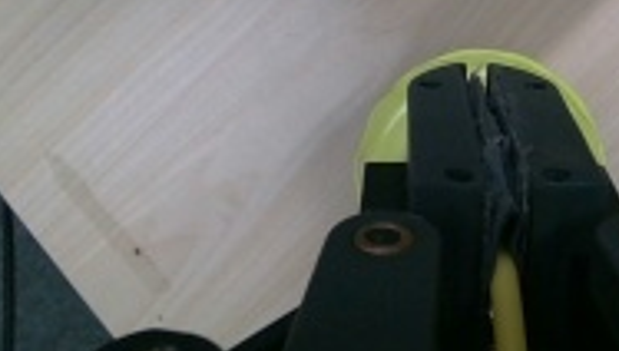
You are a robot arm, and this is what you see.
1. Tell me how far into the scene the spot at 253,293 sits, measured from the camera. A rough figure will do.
approximately 0.34 metres
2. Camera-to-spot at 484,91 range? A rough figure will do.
approximately 0.14 metres
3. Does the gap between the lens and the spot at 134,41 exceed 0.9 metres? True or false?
false
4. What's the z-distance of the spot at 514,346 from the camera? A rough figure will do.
approximately 0.08 metres
